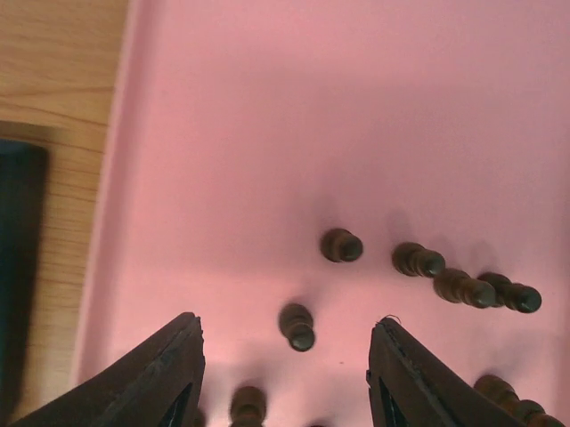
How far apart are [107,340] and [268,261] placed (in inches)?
3.07

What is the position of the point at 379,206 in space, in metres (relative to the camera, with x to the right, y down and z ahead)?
(0.044, -0.003, 0.161)

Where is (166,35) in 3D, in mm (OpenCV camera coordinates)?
(-54, -81, 157)

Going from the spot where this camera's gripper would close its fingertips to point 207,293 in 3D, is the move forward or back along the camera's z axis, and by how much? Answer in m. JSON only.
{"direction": "forward", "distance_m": 0.060}

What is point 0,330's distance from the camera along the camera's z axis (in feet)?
0.44

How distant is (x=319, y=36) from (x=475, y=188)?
0.10 m

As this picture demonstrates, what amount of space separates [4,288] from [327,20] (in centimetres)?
17.9

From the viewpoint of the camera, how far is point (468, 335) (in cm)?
16.3

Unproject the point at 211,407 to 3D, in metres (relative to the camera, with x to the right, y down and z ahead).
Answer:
(-0.033, 0.087, 0.154)

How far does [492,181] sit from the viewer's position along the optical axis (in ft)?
0.54

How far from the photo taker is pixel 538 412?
0.441 ft

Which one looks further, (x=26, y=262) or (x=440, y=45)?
(x=440, y=45)

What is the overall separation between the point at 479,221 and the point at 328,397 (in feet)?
0.35

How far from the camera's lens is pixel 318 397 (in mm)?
157

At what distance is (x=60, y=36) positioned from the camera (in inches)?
6.15

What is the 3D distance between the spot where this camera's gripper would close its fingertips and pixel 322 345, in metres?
0.07

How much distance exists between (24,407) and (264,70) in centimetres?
18.3

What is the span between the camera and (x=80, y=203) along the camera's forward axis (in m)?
0.15

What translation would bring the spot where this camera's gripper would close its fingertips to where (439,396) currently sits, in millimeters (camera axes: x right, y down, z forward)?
(24, -4, -39)

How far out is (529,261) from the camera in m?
0.17

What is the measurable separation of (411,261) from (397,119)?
6.7 centimetres

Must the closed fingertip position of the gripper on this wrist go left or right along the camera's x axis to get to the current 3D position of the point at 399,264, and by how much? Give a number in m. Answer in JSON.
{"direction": "right", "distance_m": 0.050}

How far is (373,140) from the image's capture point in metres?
0.16
